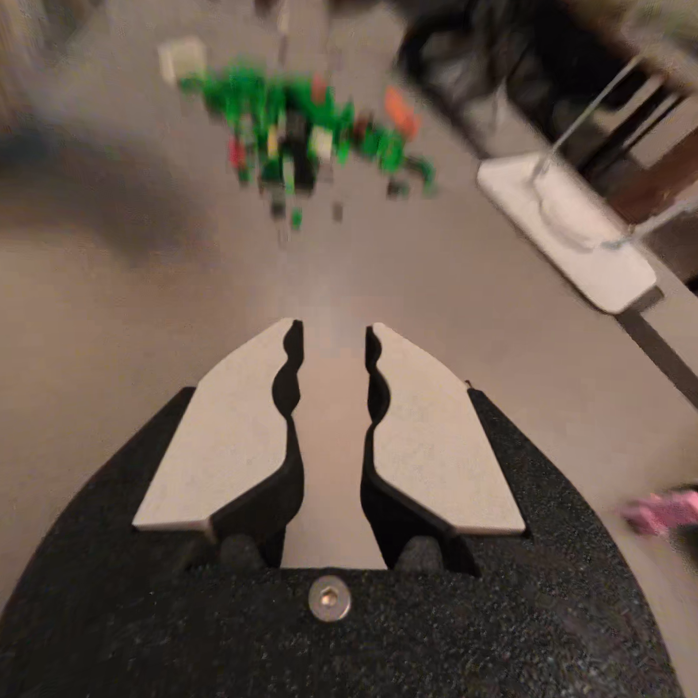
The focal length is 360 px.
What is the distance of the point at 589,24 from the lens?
134.0 cm

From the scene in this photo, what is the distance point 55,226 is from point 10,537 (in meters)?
0.18

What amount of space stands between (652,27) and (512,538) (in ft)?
1.42

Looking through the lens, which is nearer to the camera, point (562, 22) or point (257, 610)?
point (257, 610)

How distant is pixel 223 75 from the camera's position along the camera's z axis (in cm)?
34.1

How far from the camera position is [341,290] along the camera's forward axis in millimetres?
274

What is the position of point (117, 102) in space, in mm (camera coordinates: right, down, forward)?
(-188, -198, 282)

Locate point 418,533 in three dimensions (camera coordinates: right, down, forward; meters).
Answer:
(0.013, 0.035, 0.067)

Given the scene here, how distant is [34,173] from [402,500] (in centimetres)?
30.5

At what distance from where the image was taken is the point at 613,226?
493mm

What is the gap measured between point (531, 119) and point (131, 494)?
2.92 meters

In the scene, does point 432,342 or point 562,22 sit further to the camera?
point 562,22

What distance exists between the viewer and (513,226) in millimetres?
410

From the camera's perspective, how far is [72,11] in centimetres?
16.9

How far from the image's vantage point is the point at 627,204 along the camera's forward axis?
6.859 feet

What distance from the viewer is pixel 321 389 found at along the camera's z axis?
228 mm

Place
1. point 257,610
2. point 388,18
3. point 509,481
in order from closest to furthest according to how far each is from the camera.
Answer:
point 257,610, point 509,481, point 388,18
